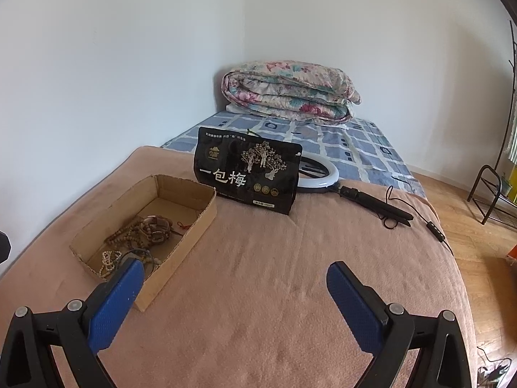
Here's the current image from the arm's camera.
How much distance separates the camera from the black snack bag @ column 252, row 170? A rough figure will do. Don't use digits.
Forty-six centimetres
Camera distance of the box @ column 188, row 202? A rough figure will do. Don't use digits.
Forty-seven centimetres
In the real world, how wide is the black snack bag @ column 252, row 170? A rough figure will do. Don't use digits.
Fourteen centimetres
